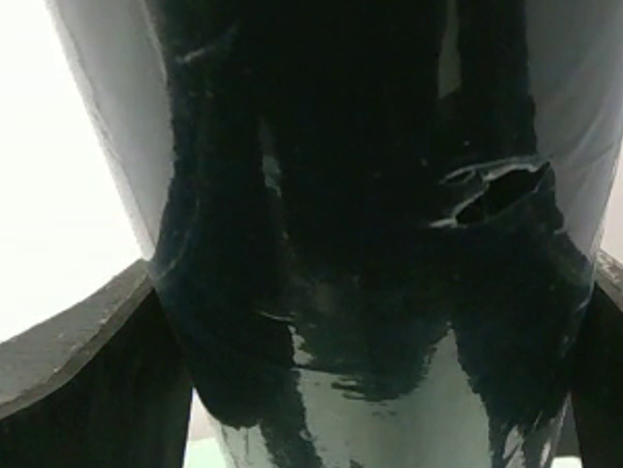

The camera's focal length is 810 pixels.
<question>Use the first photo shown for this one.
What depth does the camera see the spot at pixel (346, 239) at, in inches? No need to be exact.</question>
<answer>Close to 3 inches.</answer>
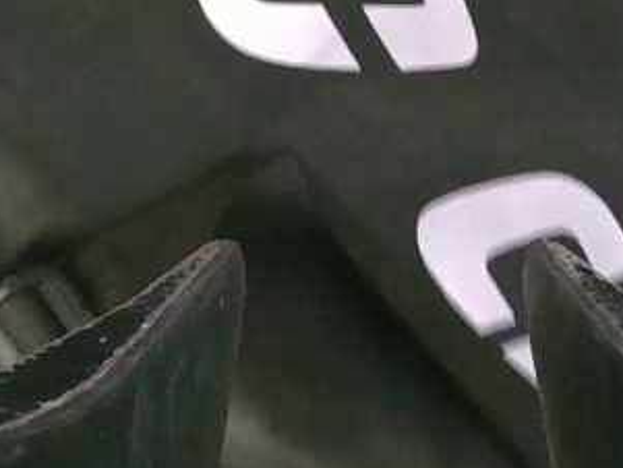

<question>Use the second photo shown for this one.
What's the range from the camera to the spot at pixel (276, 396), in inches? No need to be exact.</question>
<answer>Roughly 7 inches.</answer>
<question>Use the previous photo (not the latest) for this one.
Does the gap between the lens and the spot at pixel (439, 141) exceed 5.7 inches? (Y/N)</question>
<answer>N.</answer>
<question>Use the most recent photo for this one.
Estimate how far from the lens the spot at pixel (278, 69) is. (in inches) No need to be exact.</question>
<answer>About 8 inches from the camera.</answer>
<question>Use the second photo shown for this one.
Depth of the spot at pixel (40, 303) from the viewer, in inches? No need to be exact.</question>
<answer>7 inches, roughly.</answer>
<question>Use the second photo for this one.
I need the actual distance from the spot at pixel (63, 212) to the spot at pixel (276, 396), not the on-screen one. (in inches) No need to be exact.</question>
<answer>About 2 inches apart.</answer>
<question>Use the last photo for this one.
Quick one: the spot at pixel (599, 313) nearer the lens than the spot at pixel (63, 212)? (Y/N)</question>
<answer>Y.</answer>
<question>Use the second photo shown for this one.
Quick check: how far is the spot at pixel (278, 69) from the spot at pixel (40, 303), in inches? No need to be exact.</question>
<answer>They're about 3 inches apart.</answer>
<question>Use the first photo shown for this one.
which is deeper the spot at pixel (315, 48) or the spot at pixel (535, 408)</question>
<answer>Farther: the spot at pixel (535, 408)</answer>
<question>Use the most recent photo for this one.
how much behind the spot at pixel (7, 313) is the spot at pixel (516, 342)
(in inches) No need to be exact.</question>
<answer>1 inch more distance.</answer>
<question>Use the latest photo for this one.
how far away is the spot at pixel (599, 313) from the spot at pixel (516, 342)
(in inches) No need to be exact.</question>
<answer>Somewhere around 4 inches.</answer>
